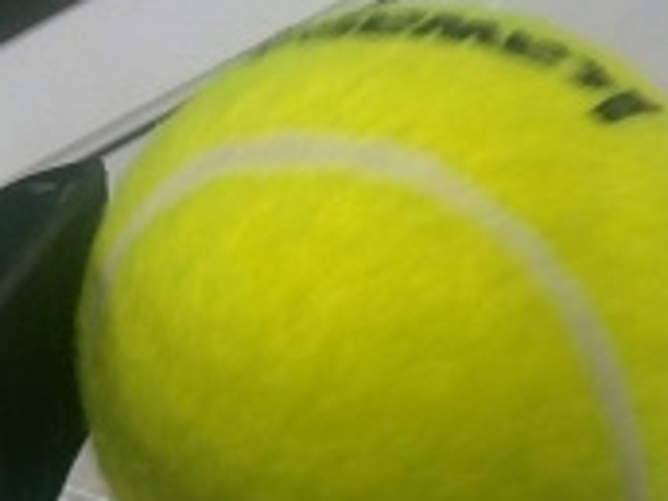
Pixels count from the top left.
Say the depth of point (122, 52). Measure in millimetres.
236 mm
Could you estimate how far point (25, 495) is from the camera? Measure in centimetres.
7.6 cm
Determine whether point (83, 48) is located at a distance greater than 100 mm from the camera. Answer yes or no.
yes
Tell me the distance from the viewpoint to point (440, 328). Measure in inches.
2.5 in
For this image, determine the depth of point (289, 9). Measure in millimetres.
227 mm
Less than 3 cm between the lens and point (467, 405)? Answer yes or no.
no
